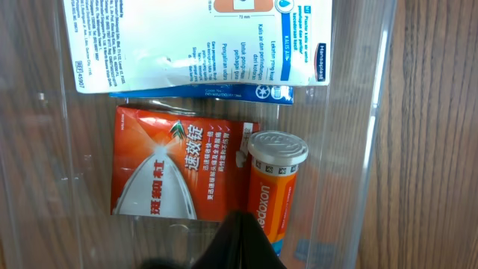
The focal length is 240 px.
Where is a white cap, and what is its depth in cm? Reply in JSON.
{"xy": [276, 148], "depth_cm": 13.8}
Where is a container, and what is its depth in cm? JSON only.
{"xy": [62, 232], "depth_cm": 18.8}
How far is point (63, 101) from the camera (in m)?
0.17
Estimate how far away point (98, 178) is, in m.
0.18
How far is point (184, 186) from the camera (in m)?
0.15
